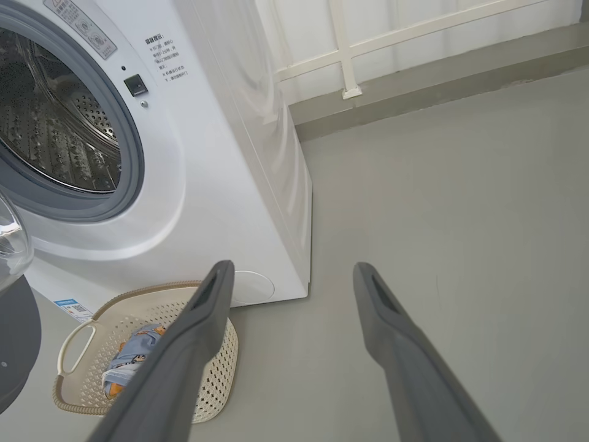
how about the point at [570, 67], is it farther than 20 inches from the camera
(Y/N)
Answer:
Y
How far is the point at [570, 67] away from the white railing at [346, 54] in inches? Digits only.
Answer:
27.4
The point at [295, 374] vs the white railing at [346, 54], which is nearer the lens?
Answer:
point at [295, 374]
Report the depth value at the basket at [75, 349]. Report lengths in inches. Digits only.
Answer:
20.3
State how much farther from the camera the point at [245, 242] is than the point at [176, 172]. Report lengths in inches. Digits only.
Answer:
2.7
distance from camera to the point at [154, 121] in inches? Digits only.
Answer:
15.1
